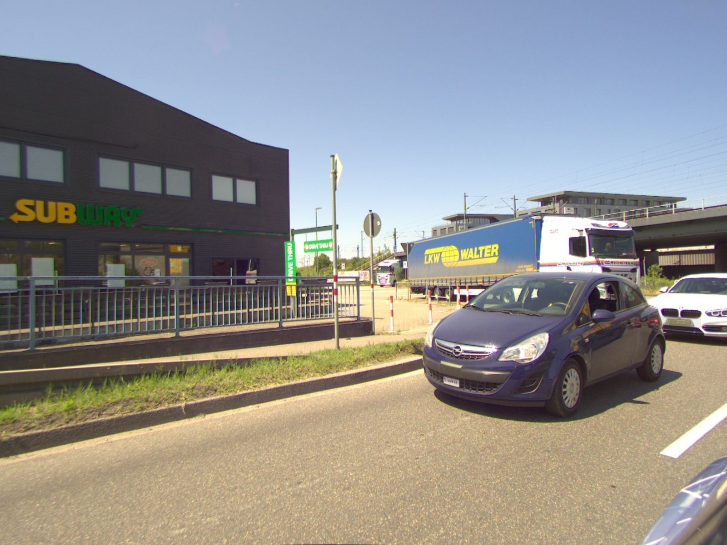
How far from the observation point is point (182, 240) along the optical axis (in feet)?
56.1

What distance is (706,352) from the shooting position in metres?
8.66

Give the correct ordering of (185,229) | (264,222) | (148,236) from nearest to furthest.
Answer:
1. (148,236)
2. (185,229)
3. (264,222)

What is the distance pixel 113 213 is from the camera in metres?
15.1

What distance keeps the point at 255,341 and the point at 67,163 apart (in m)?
10.4

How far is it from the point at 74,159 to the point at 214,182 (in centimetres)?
531

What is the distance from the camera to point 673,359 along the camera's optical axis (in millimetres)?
7795

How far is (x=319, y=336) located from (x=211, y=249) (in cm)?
1001

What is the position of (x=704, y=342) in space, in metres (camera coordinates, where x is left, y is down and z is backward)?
(-6.81, 1.35, -9.55)

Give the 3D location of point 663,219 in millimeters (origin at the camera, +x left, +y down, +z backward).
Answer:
(-28165, -4807, -44485)

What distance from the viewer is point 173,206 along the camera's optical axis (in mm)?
16852

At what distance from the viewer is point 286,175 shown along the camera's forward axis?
21117 mm

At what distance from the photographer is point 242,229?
62.9 ft

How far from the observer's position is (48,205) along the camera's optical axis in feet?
44.5

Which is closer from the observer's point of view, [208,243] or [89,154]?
[89,154]

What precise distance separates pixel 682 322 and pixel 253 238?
1525 cm

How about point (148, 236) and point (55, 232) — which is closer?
point (55, 232)

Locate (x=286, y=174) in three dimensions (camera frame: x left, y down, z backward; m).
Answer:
(3.67, -4.48, -21.10)

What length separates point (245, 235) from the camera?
63.4 ft

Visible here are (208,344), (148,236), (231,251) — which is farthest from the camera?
(231,251)

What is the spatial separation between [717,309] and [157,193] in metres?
16.8

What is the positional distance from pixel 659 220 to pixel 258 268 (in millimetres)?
41665

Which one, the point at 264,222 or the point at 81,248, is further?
the point at 264,222
